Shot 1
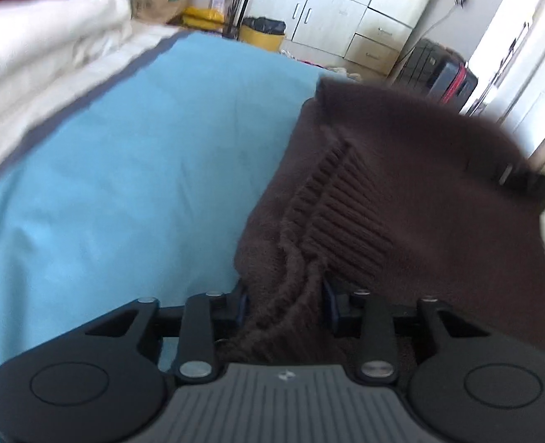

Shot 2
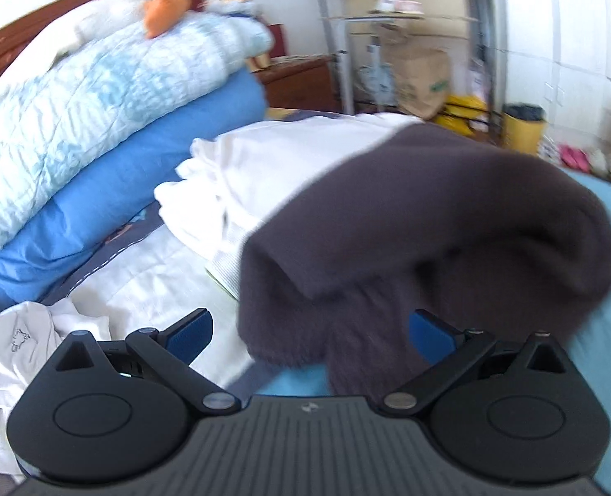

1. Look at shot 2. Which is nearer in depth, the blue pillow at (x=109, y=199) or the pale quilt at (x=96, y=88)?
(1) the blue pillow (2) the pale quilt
2
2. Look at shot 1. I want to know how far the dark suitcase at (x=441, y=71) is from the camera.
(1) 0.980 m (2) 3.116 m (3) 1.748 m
1
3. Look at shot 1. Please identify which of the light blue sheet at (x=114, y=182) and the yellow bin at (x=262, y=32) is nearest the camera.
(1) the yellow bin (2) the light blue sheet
2
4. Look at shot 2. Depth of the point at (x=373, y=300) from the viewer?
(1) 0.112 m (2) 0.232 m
2
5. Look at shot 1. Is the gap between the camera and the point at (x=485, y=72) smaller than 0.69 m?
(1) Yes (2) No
2
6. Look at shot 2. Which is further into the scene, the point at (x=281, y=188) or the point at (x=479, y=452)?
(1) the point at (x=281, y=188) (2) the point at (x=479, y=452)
1
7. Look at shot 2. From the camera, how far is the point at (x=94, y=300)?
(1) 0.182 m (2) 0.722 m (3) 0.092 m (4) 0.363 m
4
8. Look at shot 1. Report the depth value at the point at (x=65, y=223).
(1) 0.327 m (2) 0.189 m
2
